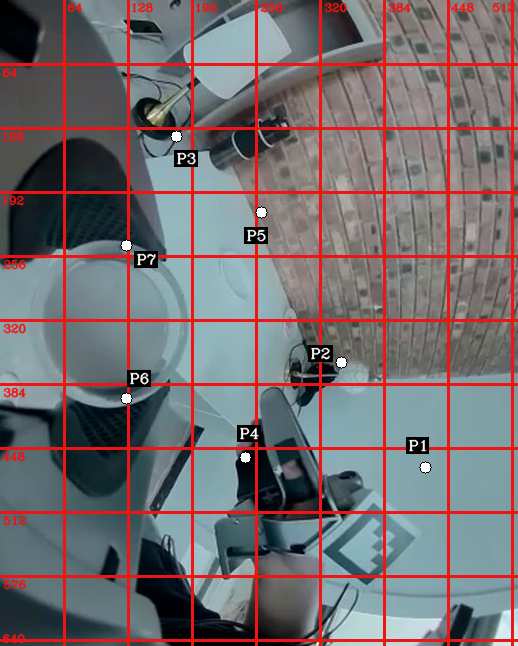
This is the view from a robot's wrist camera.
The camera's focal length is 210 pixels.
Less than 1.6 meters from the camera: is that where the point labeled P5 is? Yes.
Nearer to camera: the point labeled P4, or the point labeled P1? The point labeled P4.
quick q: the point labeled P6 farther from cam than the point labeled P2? No.
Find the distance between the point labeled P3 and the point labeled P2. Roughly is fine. 1.25 meters.
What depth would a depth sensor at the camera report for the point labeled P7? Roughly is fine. 0.08 meters.
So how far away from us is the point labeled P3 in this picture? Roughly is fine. 0.45 meters.
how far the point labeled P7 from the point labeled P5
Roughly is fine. 0.76 meters.
